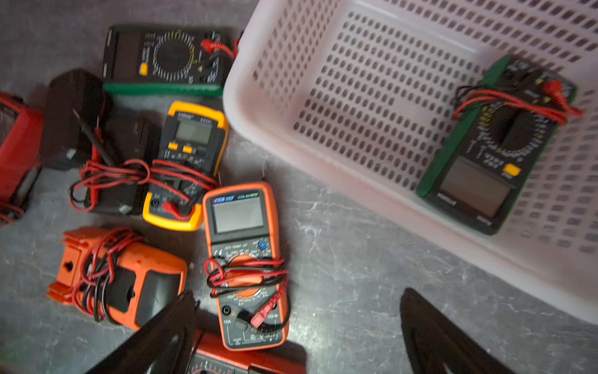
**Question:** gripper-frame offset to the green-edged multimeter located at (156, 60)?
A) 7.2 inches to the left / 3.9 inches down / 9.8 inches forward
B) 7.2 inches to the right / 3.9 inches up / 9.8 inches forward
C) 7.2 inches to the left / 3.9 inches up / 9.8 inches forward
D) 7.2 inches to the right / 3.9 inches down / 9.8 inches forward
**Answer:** C

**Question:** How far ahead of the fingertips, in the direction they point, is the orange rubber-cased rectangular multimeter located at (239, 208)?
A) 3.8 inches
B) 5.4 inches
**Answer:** B

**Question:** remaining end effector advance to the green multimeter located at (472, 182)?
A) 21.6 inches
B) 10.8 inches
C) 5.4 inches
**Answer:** C

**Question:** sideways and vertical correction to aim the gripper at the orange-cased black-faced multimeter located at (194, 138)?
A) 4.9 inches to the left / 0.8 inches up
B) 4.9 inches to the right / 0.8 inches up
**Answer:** A

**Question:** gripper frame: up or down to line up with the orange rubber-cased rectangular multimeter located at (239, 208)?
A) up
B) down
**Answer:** B

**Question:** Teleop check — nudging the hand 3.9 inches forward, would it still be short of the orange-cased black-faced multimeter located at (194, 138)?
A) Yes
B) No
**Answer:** A

